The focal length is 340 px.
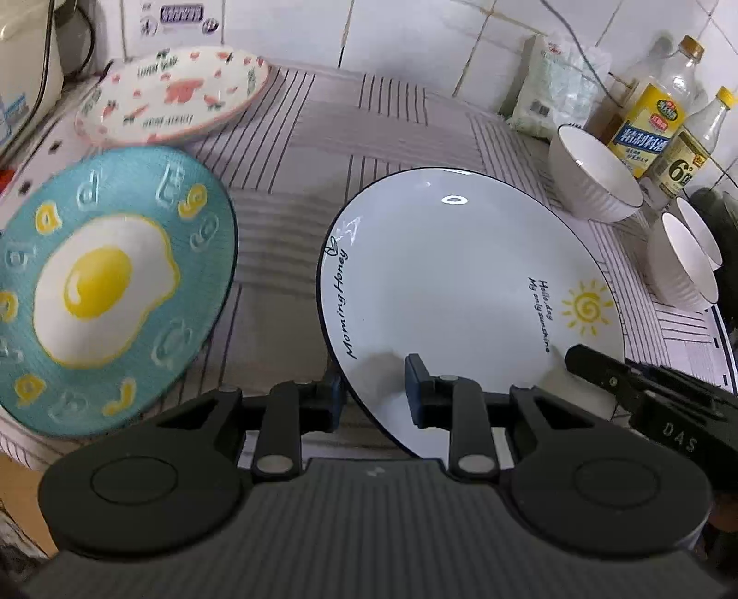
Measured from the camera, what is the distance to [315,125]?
28.7 cm

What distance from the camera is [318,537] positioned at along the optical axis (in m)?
0.04

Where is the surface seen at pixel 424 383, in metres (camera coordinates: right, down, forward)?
(0.016, 0.033, 0.110)

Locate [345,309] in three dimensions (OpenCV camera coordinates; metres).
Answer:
(-0.013, 0.012, 0.156)

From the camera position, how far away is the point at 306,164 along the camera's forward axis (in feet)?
0.85

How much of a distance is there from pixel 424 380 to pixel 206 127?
0.25 metres

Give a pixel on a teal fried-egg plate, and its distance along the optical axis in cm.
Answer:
[106,286], 16.0 cm

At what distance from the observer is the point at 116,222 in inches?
7.21

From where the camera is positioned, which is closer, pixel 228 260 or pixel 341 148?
pixel 228 260

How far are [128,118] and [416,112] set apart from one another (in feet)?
0.99

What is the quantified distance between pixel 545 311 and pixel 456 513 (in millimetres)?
179

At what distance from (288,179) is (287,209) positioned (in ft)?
0.10

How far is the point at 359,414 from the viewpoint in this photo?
16.7 centimetres

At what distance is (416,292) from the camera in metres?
0.18

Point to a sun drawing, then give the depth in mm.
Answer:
[587,307], 193 mm

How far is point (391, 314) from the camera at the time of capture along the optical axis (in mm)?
172

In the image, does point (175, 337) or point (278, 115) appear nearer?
point (175, 337)

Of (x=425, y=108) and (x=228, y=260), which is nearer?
(x=228, y=260)

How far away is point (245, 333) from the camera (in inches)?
7.11

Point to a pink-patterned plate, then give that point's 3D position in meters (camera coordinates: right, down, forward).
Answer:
[175, 92], at (-0.207, -0.198, 0.276)
